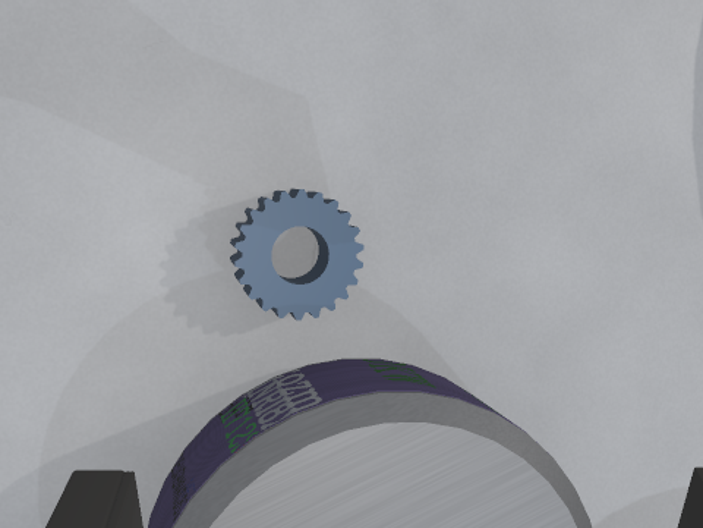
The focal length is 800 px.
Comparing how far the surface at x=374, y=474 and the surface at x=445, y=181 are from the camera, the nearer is the surface at x=374, y=474.
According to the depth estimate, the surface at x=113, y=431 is 157 mm from the camera.
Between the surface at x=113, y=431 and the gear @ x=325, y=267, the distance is 53 mm.
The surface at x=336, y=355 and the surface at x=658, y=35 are 99 mm apart.
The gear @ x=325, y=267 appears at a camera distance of 154 mm.
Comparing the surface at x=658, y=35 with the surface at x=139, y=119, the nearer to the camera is the surface at x=139, y=119.
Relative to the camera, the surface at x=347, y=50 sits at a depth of 160 mm.
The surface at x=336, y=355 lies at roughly 166 mm from the camera.
